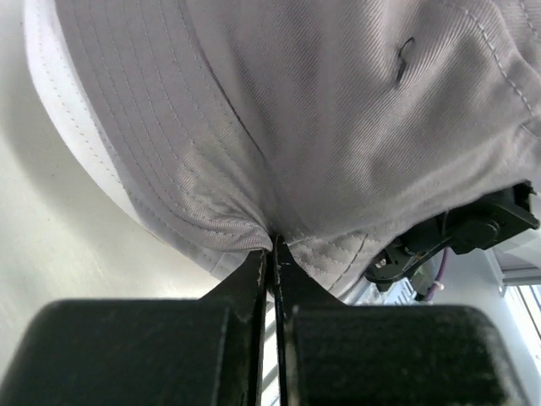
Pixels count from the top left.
Operator: Give the 3D distance separating the point at (120, 250) and the point at (325, 249).
A: 144 millimetres
B: 95 millimetres
C: 63 millimetres
D: 216 millimetres
Robot: A
Operator: Let me know the depth of the point at (194, 238).
A: 294 millimetres
B: 141 millimetres
C: 68 millimetres
Robot: B
Operator: Where along the depth axis is the point at (325, 249), counting from the camera?
A: 222 millimetres
B: 151 millimetres
C: 327 millimetres
Robot: B
Operator: Depth of the point at (79, 173) from the viewer?
A: 142 millimetres
B: 215 millimetres
Robot: B
Operator: What's the distance to the point at (120, 250) from the camera position?
A: 101 millimetres
B: 476 millimetres
C: 47 millimetres
D: 219 millimetres
Robot: D
